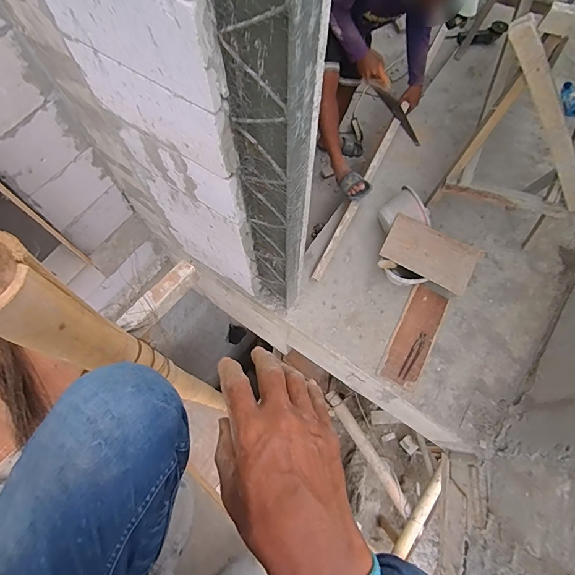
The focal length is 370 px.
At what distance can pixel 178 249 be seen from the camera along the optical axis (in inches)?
65.85

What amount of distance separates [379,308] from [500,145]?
3.528ft

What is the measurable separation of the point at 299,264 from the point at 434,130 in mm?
1177

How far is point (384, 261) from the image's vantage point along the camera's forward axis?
148.0cm

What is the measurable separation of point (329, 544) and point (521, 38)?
121.0cm

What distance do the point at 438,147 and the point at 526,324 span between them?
0.952 m

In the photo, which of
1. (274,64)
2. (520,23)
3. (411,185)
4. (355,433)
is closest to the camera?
(274,64)

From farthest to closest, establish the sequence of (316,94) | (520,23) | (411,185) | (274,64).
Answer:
(411,185) > (520,23) > (316,94) > (274,64)

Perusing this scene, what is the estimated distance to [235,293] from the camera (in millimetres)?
1756

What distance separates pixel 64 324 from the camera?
446 mm

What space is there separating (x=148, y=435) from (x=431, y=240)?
1444 millimetres

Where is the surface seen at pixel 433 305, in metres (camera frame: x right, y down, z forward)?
(0.621, 0.075, 1.597)

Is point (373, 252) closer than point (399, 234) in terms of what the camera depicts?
No

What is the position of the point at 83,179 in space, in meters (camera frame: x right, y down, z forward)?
(-0.709, -0.375, 1.302)

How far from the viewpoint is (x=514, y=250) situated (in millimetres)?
1685

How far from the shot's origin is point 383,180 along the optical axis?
5.964 feet

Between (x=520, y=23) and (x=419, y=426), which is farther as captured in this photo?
(x=419, y=426)

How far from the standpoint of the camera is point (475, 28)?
1.922m

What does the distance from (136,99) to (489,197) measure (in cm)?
127.0

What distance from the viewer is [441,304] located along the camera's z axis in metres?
1.598

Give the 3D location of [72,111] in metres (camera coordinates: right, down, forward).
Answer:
(-0.646, -0.529, 1.124)

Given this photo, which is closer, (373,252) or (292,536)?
(292,536)

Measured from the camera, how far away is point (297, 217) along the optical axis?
100.2cm
